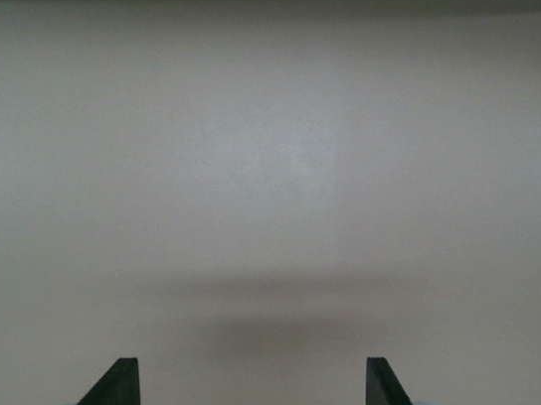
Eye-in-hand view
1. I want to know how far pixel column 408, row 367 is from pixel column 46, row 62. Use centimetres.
approximately 68.9 centimetres
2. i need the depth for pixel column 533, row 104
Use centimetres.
approximately 54.8 centimetres
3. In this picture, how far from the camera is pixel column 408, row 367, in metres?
approximately 0.552 metres
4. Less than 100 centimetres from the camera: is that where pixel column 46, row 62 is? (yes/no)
yes
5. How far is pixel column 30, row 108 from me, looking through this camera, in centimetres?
approximately 56.5 centimetres
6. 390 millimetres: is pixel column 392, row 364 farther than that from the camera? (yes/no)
yes
